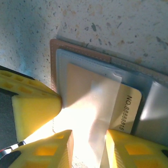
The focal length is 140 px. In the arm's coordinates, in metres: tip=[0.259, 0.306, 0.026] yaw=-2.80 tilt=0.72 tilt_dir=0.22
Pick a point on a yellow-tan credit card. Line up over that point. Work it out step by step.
Yellow-tan credit card: at (127, 108)
Where the gripper would land: (97, 130)
Offset right in the picture ~ 0.020 m
Offset up in the picture ~ 0.027 m
Picture right, in the arm's axes = (cos(yaw), sin(yaw)) = (cos(-2.80), sin(-2.80)) = (-0.942, -0.335)
Picture up, in the arm's axes = (-sin(yaw), cos(yaw)) = (0.335, -0.942)
Move = offset right * picture right + offset up * picture up = 0.020 * (-0.942, -0.335) + 0.027 * (0.335, -0.942) = (-0.010, -0.032) m
New position = tip + move = (0.259, 0.306) + (-0.010, -0.032) = (0.249, 0.274) m
Distance to move = sqrt((-0.010)**2 + (-0.032)**2) = 0.034 m
Lined up before moving (within 0.02 m)? 0.034 >= 0.02, so no
